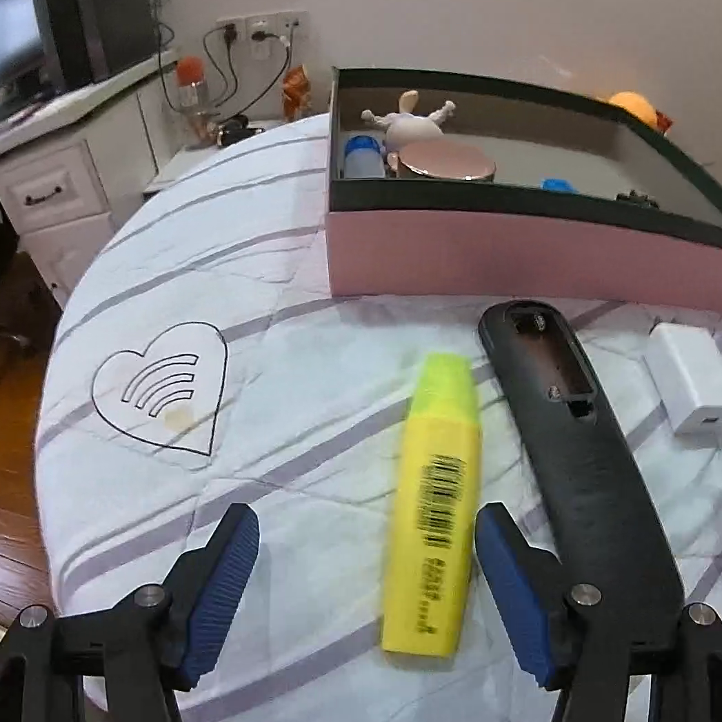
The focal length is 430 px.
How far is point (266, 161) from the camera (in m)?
0.28
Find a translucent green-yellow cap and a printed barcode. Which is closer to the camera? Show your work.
Translucent green-yellow cap: at (447, 390), depth ≈ 14.4 cm
Printed barcode: at (440, 487), depth ≈ 12.4 cm
Compare the depths: 12.4 < 14.4
Closer to the camera: printed barcode
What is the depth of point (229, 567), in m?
0.09
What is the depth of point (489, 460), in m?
0.14
